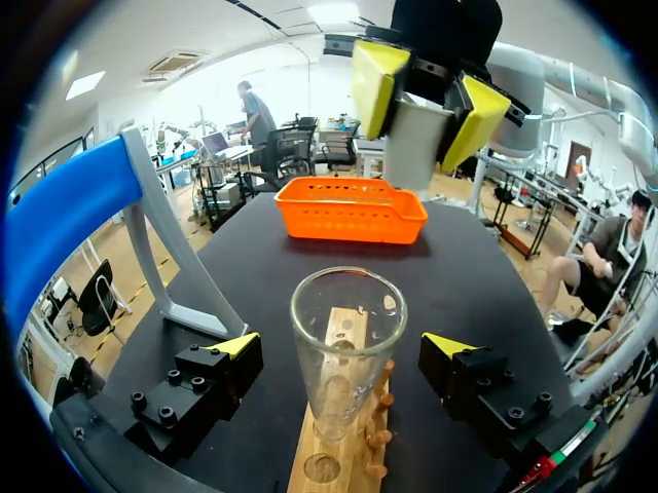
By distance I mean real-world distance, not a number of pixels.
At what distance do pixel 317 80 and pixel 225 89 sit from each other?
253.9 cm

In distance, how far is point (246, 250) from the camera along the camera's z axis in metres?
0.409

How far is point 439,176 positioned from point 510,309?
4344mm

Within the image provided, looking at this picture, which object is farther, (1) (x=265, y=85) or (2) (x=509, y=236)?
(1) (x=265, y=85)

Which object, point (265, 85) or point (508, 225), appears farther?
point (265, 85)

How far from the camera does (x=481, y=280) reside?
0.339 meters

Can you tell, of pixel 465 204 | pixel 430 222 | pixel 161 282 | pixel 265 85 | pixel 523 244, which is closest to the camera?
pixel 161 282

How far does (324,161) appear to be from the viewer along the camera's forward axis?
2.285 meters

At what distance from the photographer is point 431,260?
388mm

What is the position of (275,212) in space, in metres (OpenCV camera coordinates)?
(-0.168, -0.118, 0.543)

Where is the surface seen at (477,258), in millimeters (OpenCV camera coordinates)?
(289, 2, 393)

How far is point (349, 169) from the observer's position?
3391mm

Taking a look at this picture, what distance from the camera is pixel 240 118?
439.1cm

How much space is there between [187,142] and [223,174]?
27.15 inches

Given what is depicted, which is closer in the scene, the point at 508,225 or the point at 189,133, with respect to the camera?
the point at 189,133

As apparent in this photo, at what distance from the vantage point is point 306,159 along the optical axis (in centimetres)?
167.2

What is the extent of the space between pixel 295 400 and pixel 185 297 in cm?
25.5

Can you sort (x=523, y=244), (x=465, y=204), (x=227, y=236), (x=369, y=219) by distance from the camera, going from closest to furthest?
1. (x=369, y=219)
2. (x=227, y=236)
3. (x=523, y=244)
4. (x=465, y=204)

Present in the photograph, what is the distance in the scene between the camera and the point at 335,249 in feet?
1.349

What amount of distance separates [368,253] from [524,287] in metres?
0.335

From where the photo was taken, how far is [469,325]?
0.872 feet

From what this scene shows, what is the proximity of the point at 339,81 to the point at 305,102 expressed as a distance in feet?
3.022

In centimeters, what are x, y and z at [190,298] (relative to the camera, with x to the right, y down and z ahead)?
(-24.9, 6.9, 29.9)
